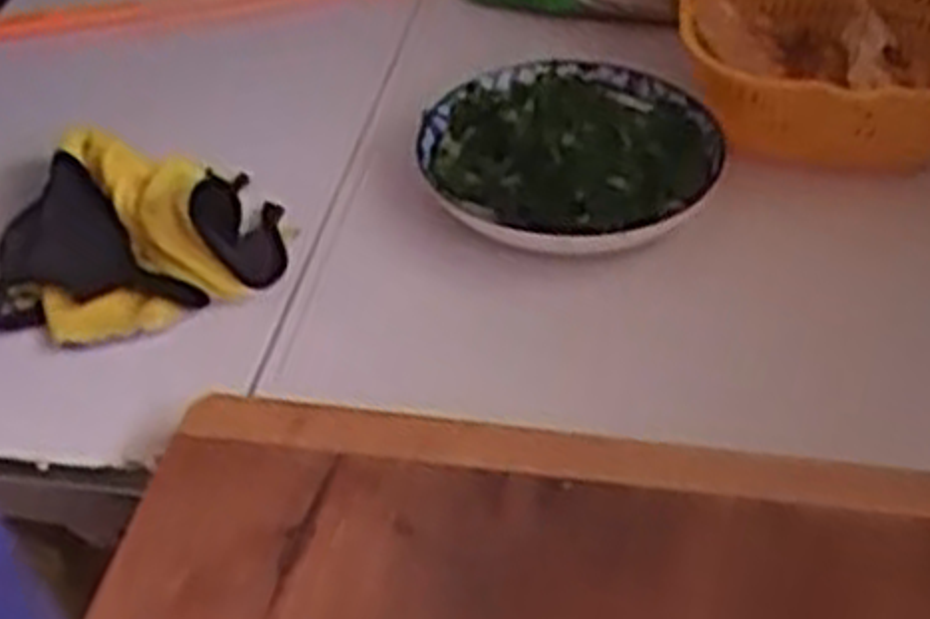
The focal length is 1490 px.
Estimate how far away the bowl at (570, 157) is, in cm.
87.5
